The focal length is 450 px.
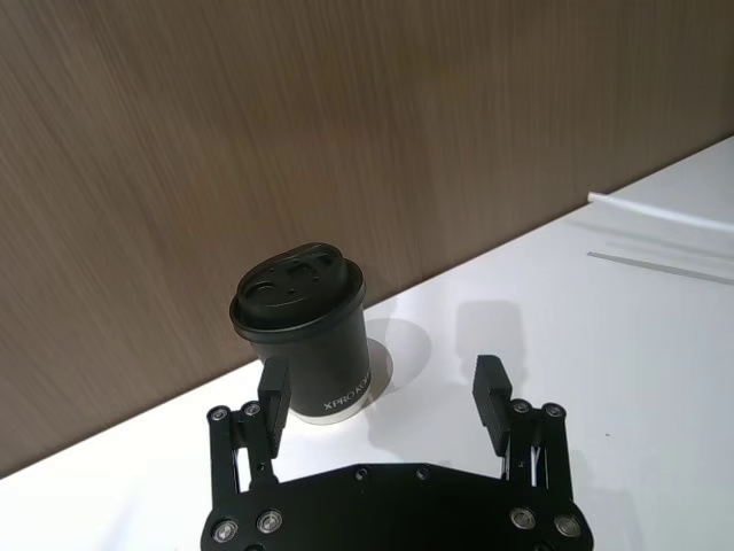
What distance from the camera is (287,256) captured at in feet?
1.023

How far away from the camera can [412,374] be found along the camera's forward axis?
34.2 cm

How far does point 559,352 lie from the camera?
12.94 inches

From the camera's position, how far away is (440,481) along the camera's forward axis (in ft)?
0.397

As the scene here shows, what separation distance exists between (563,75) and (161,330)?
1.420ft

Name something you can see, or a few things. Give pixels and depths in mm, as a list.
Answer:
- cup (305, 333): 261 mm

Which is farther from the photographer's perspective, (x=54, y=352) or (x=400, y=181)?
(x=400, y=181)

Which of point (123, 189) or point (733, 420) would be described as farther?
point (123, 189)

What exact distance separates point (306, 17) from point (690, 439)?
359 millimetres

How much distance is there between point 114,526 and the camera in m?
0.281

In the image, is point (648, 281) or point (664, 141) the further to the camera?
point (664, 141)

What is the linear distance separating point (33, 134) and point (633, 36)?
1.741ft

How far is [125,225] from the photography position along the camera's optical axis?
1.033 ft

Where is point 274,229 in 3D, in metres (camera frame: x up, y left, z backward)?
(0.039, 0.074, -0.365)

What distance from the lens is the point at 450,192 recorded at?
16.89 inches

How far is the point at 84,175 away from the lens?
29.2cm

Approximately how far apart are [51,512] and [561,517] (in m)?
0.338

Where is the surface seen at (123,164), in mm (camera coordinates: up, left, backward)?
(76, 163, -300)
